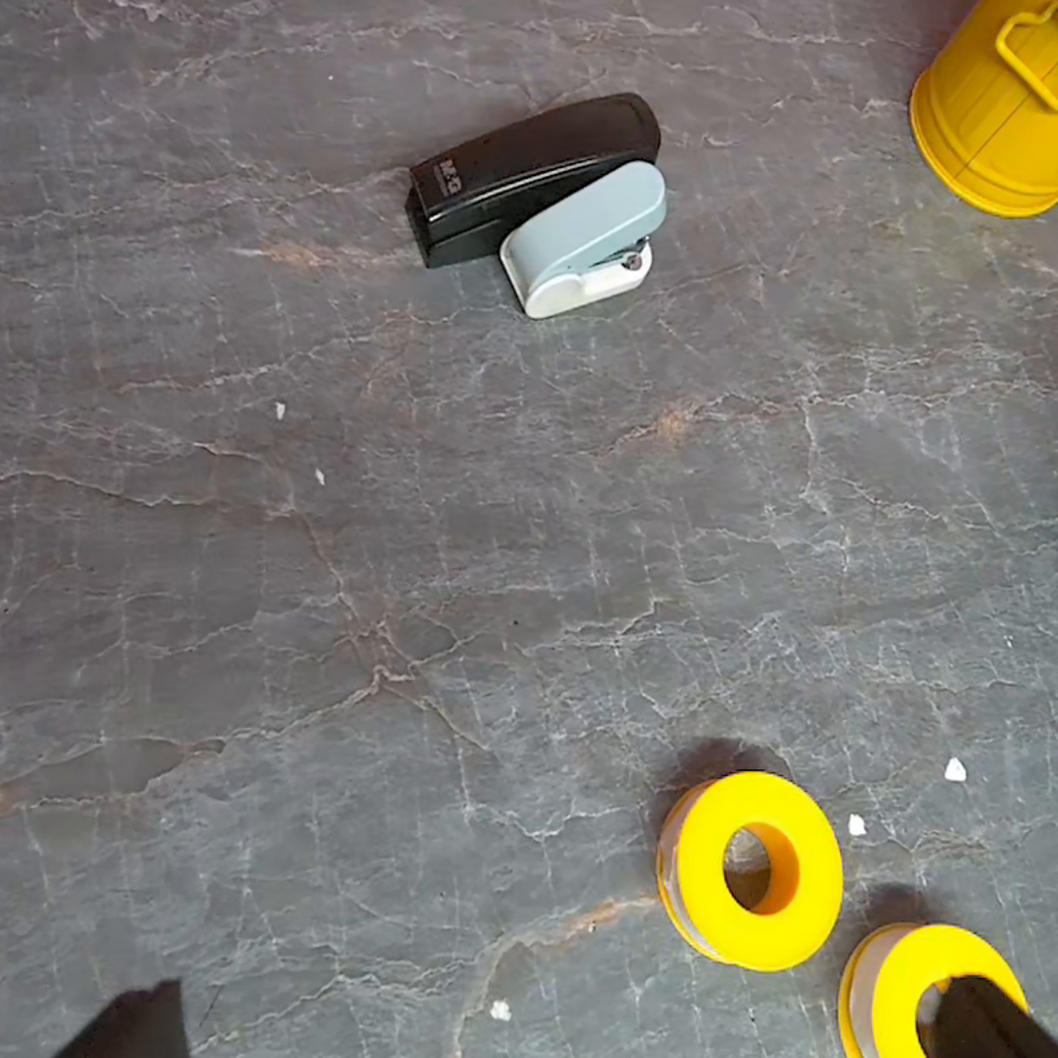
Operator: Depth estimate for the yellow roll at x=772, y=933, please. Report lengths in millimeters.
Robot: 292 millimeters
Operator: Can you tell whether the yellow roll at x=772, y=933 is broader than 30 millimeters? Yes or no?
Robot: yes
